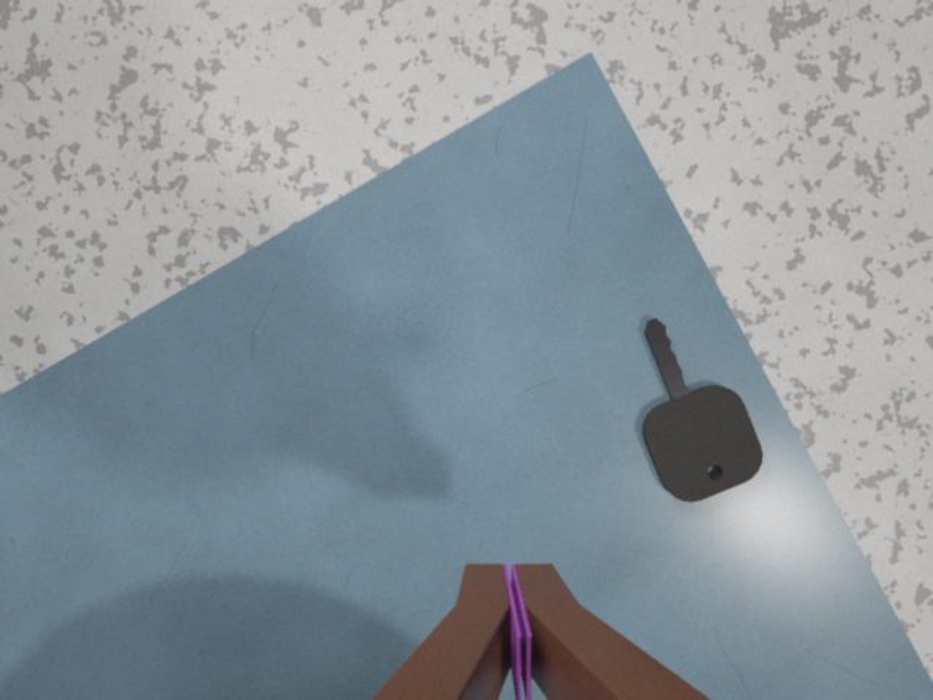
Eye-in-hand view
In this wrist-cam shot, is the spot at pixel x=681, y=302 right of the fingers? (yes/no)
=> yes
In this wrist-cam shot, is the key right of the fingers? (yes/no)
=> yes
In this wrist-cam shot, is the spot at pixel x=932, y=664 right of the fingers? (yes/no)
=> yes
